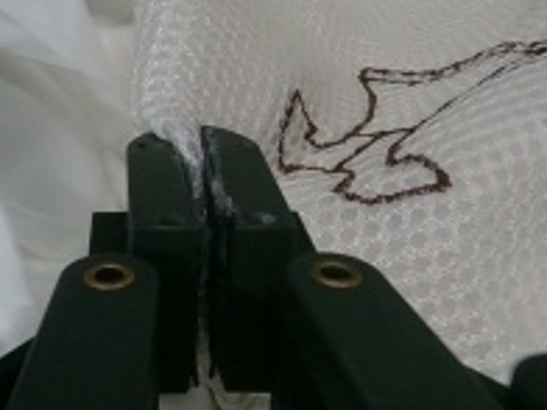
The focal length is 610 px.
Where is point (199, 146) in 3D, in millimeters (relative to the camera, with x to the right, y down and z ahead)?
(-13, -11, 108)

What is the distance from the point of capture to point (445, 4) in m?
0.26

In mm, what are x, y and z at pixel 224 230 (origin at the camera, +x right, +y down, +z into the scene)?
(-7, 3, 84)

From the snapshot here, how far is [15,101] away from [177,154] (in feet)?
0.28

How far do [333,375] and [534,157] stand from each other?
146mm

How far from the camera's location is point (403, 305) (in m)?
0.07

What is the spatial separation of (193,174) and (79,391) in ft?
0.16

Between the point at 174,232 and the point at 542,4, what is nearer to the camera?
the point at 174,232

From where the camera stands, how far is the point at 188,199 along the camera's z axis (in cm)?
8.6

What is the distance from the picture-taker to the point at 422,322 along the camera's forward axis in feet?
0.23

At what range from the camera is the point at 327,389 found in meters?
0.07

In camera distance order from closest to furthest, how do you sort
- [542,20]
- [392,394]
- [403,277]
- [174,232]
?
[392,394] → [174,232] → [403,277] → [542,20]

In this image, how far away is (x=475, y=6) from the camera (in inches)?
10.19

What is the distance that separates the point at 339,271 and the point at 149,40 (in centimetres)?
8.4

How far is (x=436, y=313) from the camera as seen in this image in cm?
17.4

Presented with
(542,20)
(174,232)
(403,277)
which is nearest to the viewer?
(174,232)

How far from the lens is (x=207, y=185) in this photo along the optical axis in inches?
3.72

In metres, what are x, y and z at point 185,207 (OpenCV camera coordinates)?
(-0.012, 0.000, 0.084)

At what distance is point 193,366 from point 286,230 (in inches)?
0.92

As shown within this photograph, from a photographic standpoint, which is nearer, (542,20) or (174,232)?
(174,232)

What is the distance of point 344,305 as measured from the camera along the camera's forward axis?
0.235 feet

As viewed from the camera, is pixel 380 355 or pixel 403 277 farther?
pixel 403 277

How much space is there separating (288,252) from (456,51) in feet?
0.62
